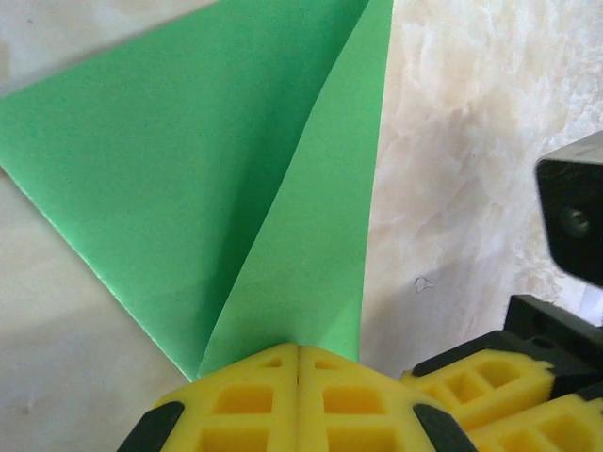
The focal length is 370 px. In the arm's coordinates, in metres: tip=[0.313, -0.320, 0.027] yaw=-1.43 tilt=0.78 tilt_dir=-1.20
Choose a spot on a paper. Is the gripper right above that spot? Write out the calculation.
Paper: pixel (236, 188)
Where the gripper would land: (269, 345)
Offset right in the picture ≈ -0.012 m
Offset up in the picture ≈ 0.045 m
Picture right, in the arm's axes = (cos(yaw), sin(yaw)) = (cos(-1.43), sin(-1.43)) = (0.140, -0.990)
Picture up, in the arm's axes = (-sin(yaw), cos(yaw)) = (0.990, 0.140)
Move = offset right × picture right + offset up × picture up = -0.012 × (0.140, -0.990) + 0.045 × (0.990, 0.140) = (0.043, 0.018) m
Goal = tip + move = (0.313, -0.320) + (0.043, 0.018) = (0.356, -0.302) m
Distance to move = √(0.043² + 0.018²) = 0.047 m
Lined up (within 0.02 m)? 0.047 ≥ 0.02, so no
